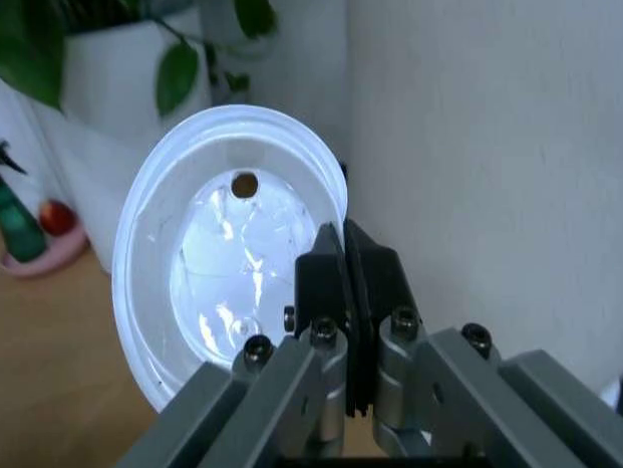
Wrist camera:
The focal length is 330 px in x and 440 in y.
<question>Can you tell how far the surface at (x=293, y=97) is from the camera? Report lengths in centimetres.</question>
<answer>Around 96.1 cm</answer>
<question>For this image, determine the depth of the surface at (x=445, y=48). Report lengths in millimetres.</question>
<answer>Around 251 mm</answer>
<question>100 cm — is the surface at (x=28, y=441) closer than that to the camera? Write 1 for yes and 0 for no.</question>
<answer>1</answer>
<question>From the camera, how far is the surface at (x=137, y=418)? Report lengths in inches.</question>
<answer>Around 22.1 in</answer>
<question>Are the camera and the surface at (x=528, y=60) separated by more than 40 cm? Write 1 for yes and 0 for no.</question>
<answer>0</answer>
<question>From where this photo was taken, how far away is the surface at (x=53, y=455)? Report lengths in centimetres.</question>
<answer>Around 53.1 cm</answer>
